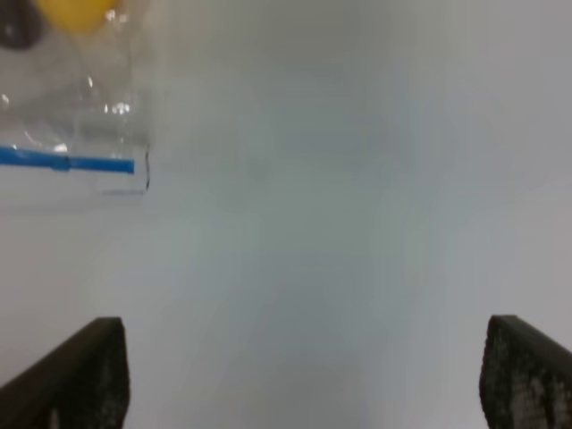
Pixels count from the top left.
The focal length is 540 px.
Do I correct left or right to get aligned with the yellow fruit? Left
Robot, how far up or down in your own frame do you need to shift to line up with the yellow fruit? Round it. Up by 5cm
What's the approach-axis offset to the yellow fruit from the fingertips? Round it. About 36cm
